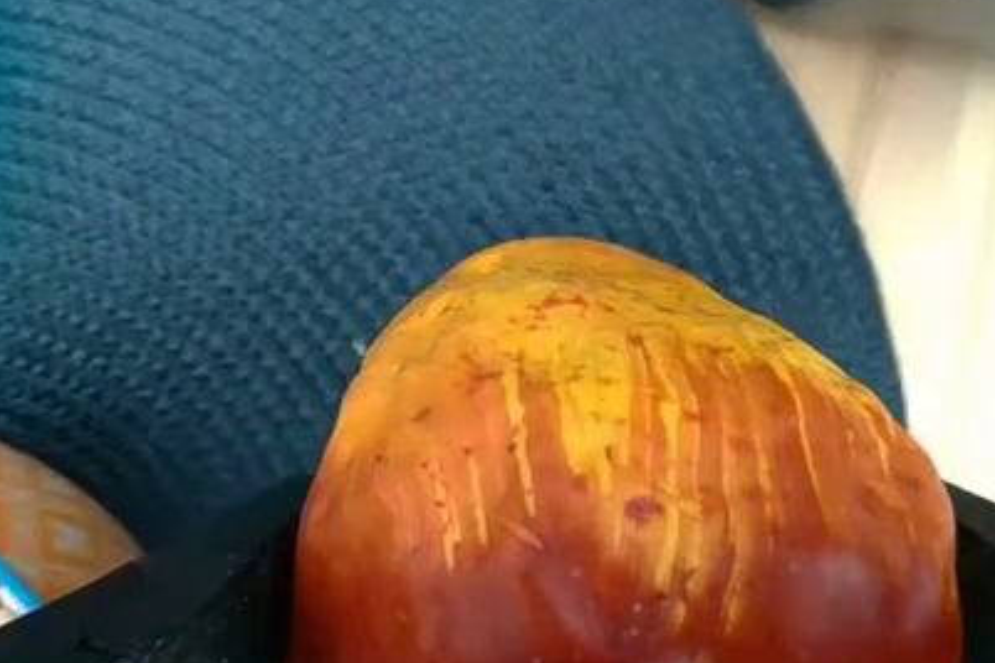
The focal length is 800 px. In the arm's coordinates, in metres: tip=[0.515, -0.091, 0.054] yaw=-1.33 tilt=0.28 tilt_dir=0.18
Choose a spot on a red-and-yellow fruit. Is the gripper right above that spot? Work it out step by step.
Red-and-yellow fruit: pixel (624, 545)
Where the gripper would land: (614, 488)
Gap right in the image ≈ -0.004 m
Gap up in the image ≈ 0.005 m (as if seen from straight overhead; perspective puts the point's pixel below the landing spot)
Image right, in the arm's axes = (cos(yaw), sin(yaw)) = (cos(-1.33), sin(-1.33)) = (0.238, -0.971)
Image up, in the arm's axes = (-sin(yaw), cos(yaw)) = (0.971, 0.238)
Move = gap right × image right + gap up × image up = -0.004 × (0.238, -0.971) + 0.005 × (0.971, 0.238) = (0.004, 0.005) m
Goal = tip + move = (0.515, -0.091) + (0.004, 0.005) = (0.519, -0.086) m
Length of the move = √(0.004² + 0.005²) = 0.006 m
Lined up (within 0.02 m)? 0.006 < 0.02, so yes
